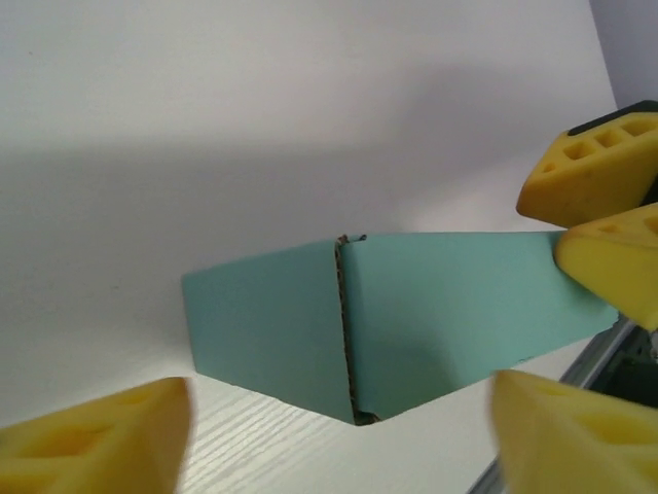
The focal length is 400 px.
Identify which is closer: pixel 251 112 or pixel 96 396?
pixel 96 396

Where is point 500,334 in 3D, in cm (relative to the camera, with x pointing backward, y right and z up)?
(-11.3, 4.9, -2.5)

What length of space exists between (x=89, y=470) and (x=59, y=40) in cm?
15.2

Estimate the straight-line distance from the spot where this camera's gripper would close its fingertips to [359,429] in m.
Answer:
0.134

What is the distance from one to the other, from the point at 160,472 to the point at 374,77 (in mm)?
238

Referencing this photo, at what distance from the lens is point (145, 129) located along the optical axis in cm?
16.1

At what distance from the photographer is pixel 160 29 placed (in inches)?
6.70

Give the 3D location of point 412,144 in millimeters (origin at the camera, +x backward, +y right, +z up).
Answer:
(-268, 58, 68)

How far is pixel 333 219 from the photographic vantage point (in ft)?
0.714

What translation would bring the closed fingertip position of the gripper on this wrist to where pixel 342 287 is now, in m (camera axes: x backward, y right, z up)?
(0.006, 0.002, 0.026)

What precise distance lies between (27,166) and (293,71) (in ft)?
0.432

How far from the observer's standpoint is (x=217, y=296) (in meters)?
0.138

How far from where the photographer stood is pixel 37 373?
131mm

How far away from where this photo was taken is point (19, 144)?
0.135 m

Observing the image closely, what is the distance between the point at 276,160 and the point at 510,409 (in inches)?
6.01

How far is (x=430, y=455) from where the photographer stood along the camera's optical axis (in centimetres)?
24.3

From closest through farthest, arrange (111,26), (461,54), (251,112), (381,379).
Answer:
1. (381,379)
2. (111,26)
3. (251,112)
4. (461,54)

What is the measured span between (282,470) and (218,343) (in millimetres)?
81

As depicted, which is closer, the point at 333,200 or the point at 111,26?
the point at 111,26

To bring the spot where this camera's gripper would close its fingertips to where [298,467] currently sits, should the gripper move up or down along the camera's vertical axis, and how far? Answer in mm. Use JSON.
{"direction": "down", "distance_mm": 68}

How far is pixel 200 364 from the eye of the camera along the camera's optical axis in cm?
15.7

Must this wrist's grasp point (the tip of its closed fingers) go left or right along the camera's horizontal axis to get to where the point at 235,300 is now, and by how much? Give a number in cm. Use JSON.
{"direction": "left", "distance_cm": 3.0}

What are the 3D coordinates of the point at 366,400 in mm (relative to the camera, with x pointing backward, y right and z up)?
(-84, 9, -32)

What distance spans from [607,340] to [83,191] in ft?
1.531

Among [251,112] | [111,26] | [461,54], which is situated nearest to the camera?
[111,26]

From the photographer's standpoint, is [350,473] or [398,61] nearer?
[350,473]

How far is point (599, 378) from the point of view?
38.9 centimetres
